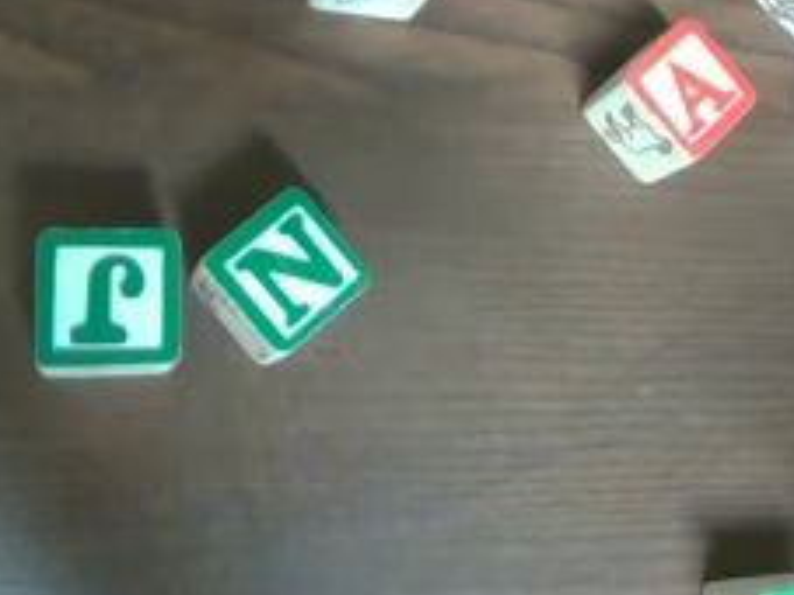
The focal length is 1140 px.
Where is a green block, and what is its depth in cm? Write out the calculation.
Location: (106, 271)
Edges: (36, 302), (180, 302)
Size in the image = 180 - 36 = 144 px
Actual size ≈ 3.0 cm
Depth = focal length * actual size / size in the image = 1140 * 3.0 / 144 = 23.8 cm
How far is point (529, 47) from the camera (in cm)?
32.8
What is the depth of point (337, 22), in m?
0.310
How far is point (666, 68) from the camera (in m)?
0.305
